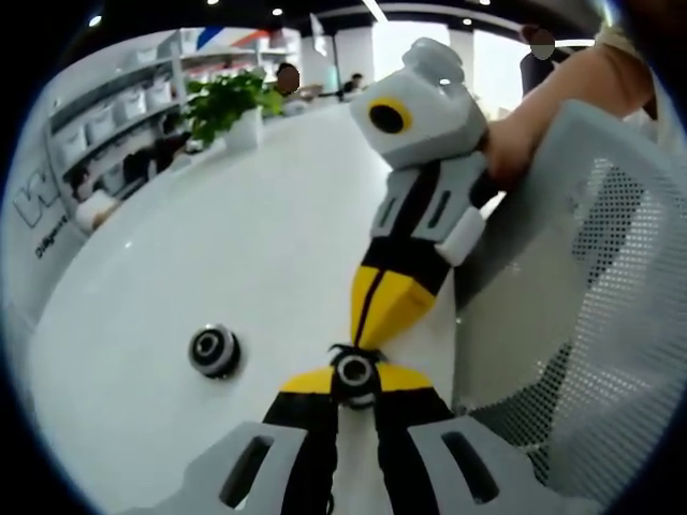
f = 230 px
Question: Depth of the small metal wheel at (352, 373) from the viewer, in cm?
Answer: Roughly 12.5 centimetres

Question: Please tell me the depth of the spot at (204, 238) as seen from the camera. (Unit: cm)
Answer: Roughly 27.0 centimetres

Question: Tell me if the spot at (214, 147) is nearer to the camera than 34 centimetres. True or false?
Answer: False

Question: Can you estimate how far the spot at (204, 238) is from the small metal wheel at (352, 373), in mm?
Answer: Roughly 271 millimetres

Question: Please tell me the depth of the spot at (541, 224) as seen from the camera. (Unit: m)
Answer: Roughly 0.128 metres

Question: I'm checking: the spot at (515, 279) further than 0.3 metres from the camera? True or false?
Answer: False

